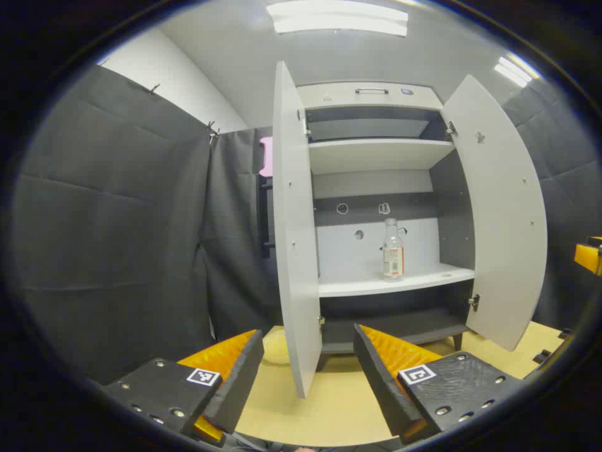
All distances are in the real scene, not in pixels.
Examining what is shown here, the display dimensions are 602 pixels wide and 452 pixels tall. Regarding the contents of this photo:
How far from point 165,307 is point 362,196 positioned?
102.7 centimetres

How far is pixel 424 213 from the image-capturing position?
733mm

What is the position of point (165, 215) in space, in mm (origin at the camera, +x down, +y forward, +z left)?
(-62, 801, 645)

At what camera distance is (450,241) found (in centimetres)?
60.7

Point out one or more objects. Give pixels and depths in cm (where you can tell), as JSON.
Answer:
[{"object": "pale round disc", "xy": [276, 348], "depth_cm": 57.7}, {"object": "clear bottle", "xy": [391, 250]}, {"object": "wooden table", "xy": [340, 402]}]

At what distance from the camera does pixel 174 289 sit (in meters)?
0.757

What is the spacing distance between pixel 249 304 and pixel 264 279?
7.34 inches

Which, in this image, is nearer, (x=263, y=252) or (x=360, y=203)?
(x=360, y=203)

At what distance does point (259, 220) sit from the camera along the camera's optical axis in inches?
40.88

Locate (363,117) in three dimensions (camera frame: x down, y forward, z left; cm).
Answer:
(-44.5, 59.7, -21.9)

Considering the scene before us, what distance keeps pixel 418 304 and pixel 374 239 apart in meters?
0.391

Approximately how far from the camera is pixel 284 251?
257 mm

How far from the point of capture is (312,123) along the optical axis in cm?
66.1

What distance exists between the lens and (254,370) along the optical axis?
0.359 feet

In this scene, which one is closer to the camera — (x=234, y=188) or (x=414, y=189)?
(x=414, y=189)

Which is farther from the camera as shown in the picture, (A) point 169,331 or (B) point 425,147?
(A) point 169,331

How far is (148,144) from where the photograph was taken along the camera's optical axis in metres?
0.687

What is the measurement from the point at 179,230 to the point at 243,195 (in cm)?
41.3
